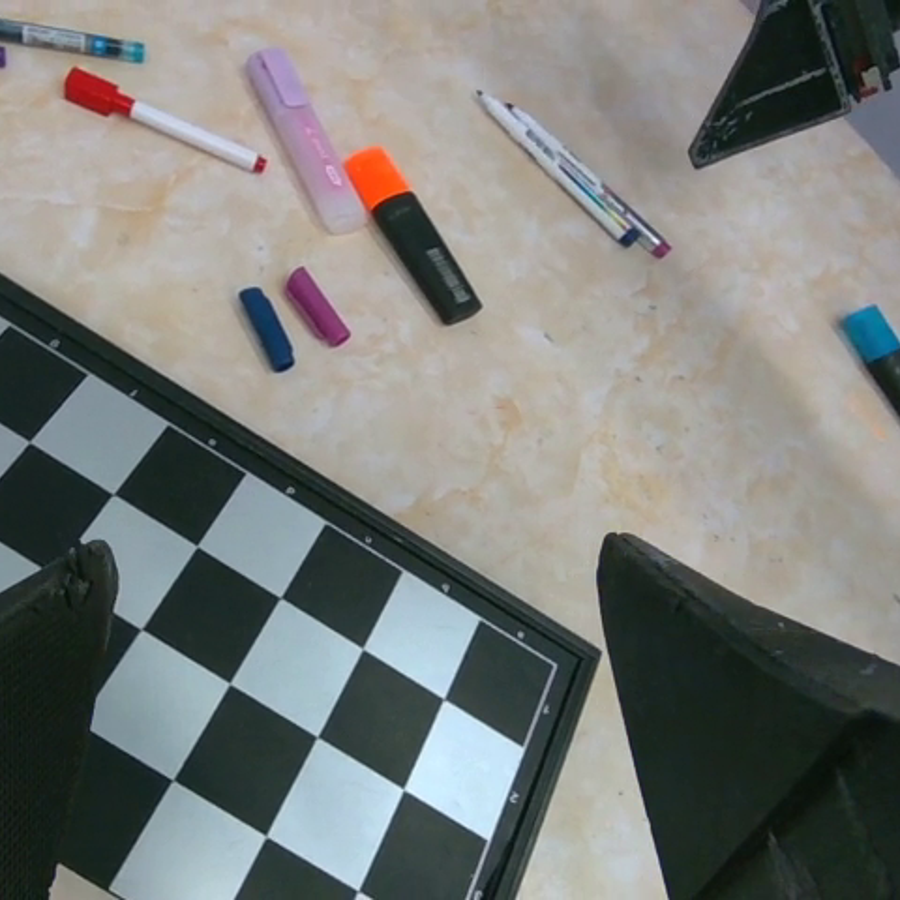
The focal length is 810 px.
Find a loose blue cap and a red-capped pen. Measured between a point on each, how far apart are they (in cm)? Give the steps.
Loose blue cap: pixel (263, 329), depth ≈ 37.5 cm
Red-capped pen: pixel (96, 90), depth ≈ 40.2 cm
Difference in the image plane ≈ 15.1 cm
Depth difference = 40.2 - 37.5 = 2.7 cm
Straight-line distance = sqrt(difference in the image plane^2 + depth difference^2) = sqrt(15.1^2 + 2.7^2) = 15.3 cm
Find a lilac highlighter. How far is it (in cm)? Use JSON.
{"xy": [300, 113], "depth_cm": 43.1}
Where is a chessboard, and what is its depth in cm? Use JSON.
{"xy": [212, 565], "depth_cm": 29.3}
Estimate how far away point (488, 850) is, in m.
0.282
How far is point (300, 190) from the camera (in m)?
0.428
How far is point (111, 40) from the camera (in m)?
0.421
